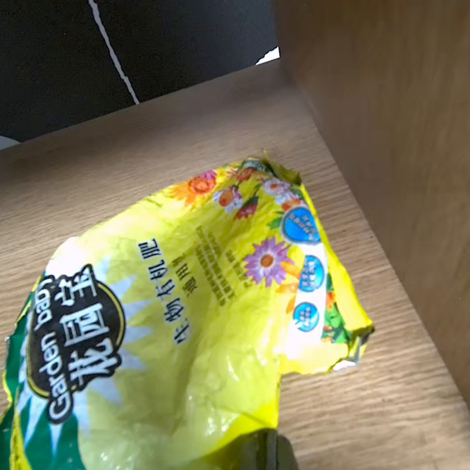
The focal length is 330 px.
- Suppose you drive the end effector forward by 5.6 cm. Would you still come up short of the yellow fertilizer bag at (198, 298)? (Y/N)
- N
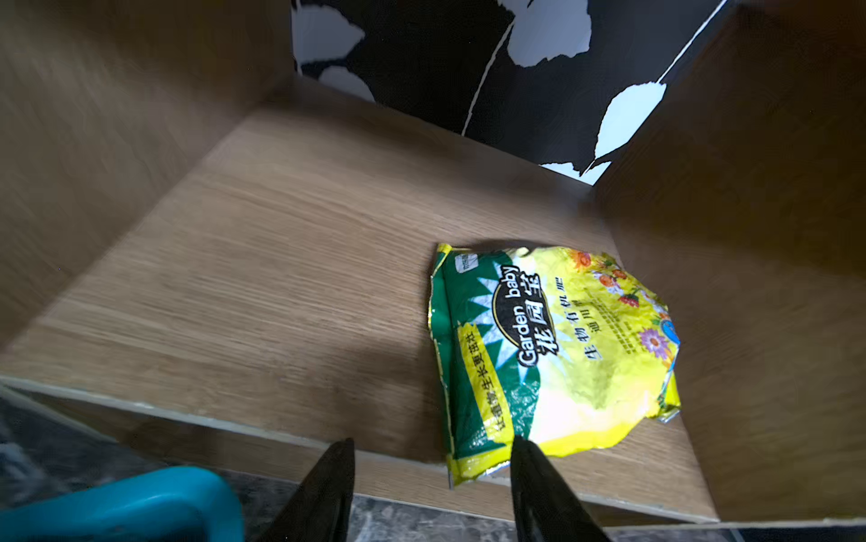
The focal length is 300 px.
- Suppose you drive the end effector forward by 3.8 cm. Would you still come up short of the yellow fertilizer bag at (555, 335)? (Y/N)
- Y
